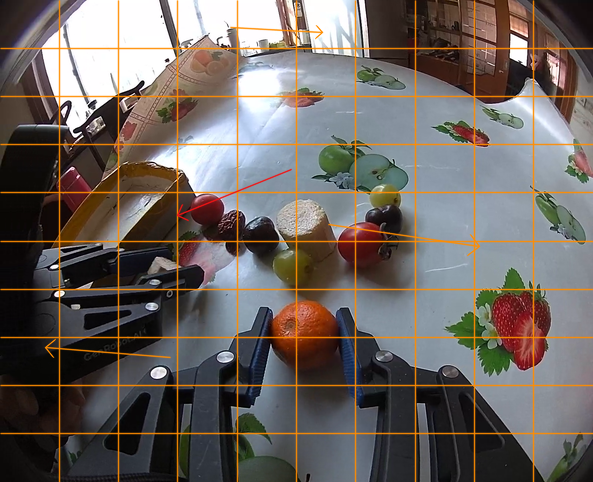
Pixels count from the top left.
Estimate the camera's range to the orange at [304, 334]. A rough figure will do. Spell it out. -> four inches
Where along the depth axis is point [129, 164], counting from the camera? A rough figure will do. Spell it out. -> ten inches
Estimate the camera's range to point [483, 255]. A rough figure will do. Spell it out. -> five inches
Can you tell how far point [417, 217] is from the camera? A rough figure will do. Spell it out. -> six inches
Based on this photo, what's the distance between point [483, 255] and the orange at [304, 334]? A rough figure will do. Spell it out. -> six inches
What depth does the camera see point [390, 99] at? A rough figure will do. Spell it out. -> eleven inches
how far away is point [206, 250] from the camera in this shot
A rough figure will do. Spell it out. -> seven inches
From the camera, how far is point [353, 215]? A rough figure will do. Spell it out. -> seven inches
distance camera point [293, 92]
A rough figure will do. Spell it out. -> twelve inches
